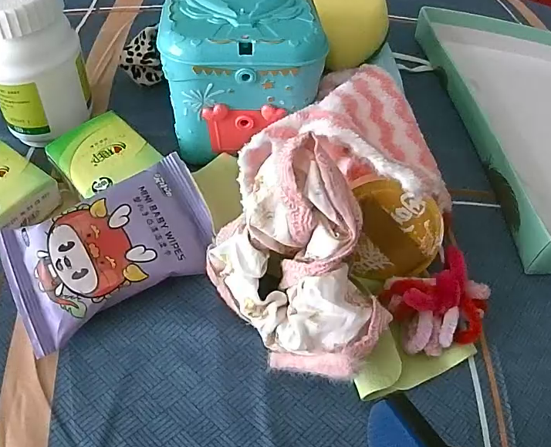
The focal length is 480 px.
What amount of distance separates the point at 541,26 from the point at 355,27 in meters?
0.334

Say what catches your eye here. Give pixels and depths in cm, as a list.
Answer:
- purple baby wipes pack (103, 249): 19.5 cm
- gold tape roll (400, 226): 19.5 cm
- crumpled pink-trimmed garment (295, 257): 18.5 cm
- pale green sheet (392, 376): 18.7 cm
- pink-and-white striped cloth (376, 118): 21.5 cm
- white bottle (33, 56): 21.9 cm

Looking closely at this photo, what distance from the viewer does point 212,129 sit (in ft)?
0.790

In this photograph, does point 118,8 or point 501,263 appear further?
point 118,8

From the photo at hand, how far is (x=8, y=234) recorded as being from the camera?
0.630 ft

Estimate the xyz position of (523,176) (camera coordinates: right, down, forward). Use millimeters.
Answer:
(166, -33, 284)

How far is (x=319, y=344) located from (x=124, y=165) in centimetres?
13.2

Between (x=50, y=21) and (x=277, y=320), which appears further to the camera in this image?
(x=50, y=21)

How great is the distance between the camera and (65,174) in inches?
9.03

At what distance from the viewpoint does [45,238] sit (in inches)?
7.36

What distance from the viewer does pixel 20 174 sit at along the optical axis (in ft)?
0.730

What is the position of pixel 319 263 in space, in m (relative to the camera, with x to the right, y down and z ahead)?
(0.017, 0.015, 0.177)

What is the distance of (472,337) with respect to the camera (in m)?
0.193

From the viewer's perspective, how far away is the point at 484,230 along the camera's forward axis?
25.5cm

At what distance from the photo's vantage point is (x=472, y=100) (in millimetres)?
284

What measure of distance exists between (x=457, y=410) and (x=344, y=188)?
11.0 cm

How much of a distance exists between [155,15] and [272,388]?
1.047ft
